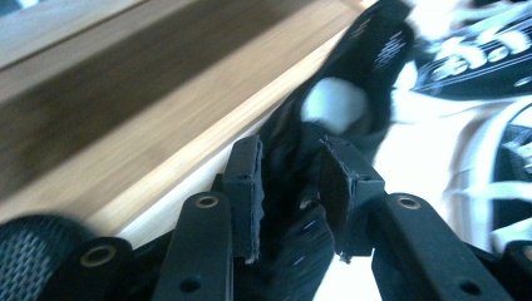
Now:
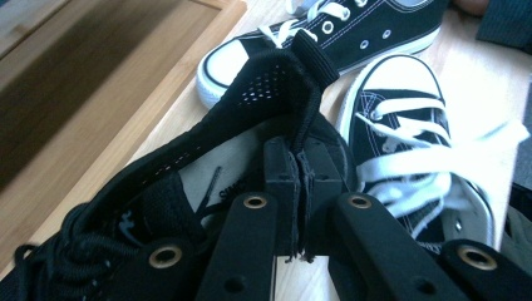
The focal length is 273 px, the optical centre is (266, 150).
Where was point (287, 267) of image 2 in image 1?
hidden
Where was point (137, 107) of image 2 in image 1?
[275, 74]
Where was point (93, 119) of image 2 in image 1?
[232, 73]
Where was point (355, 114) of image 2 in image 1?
[501, 145]
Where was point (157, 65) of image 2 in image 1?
[298, 43]
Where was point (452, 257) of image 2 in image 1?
on the gripper
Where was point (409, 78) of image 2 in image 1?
out of view
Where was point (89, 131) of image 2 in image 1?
[228, 82]
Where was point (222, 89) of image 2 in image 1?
hidden
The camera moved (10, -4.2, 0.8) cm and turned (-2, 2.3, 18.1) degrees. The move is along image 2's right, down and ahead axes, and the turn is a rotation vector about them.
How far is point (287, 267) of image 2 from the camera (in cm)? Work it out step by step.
Match in image 1: hidden, so can't triangulate
Estimated depth ~ 20.7 cm
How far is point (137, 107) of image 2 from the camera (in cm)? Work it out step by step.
Match in image 1: (275, 74)
Lens distortion: small
Without the rotation = (275, 74) rotated by (2, -2.3, -18.1) degrees = (238, 66)
Disparity in x = 238 - 137 = 101 px
Pixels from centre = 238 - 266 = -28 px
Depth = (focal length * move right - pixels from centre * move ahead) / disparity = (273 * 10 - (-28) * 0.8) / 101 = (2730 - (-22.4)) / 101 = 2752.4 / 101 = 27.3 cm
